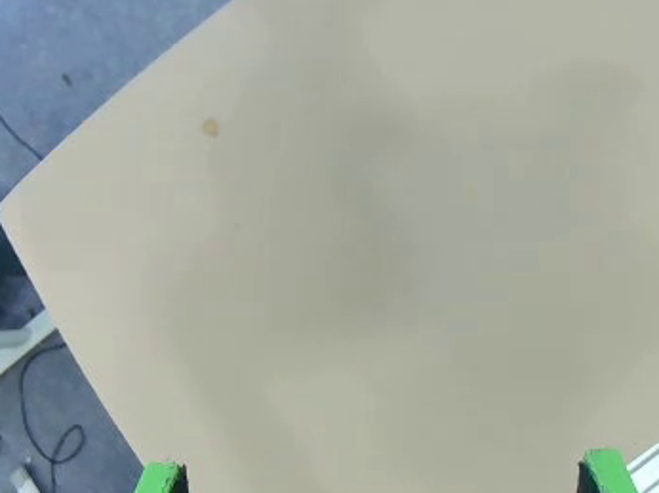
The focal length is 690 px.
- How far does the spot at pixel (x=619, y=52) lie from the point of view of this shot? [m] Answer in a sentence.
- From where the picture was taken, the spot at pixel (x=619, y=52) is about 0.604 meters away.
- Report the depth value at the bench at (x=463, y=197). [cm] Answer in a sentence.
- The depth of the bench at (x=463, y=197) is 62.3 centimeters.
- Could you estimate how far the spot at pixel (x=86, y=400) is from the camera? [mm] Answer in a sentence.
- The camera is separated from the spot at pixel (x=86, y=400) by 1661 millimeters.
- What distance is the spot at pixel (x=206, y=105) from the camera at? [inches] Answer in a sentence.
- Along the camera's viewing axis, the spot at pixel (x=206, y=105) is 26.9 inches out.
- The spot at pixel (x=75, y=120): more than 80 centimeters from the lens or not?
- Yep
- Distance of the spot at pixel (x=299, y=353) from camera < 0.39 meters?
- Nope
